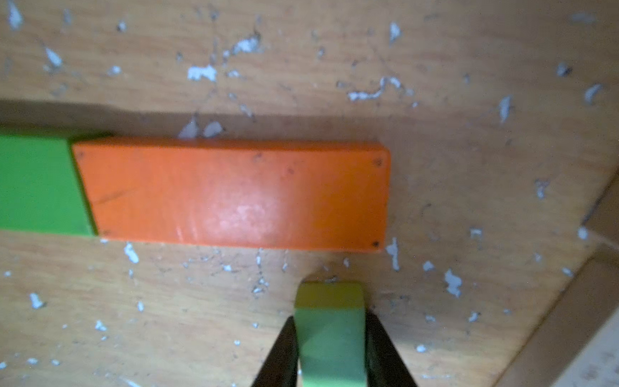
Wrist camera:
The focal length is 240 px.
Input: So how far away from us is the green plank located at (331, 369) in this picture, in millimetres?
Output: The green plank located at (331, 369) sits about 89 mm away.
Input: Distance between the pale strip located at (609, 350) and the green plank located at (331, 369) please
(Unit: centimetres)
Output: Roughly 9.1 cm in a straight line.
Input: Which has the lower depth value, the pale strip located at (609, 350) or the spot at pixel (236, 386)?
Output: It's the pale strip located at (609, 350).
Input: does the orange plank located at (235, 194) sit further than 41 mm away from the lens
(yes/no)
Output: Yes.
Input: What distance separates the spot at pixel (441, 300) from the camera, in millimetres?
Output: It's roughly 87 mm from the lens.
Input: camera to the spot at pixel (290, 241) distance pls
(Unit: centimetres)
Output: Depth: 7.3 cm.
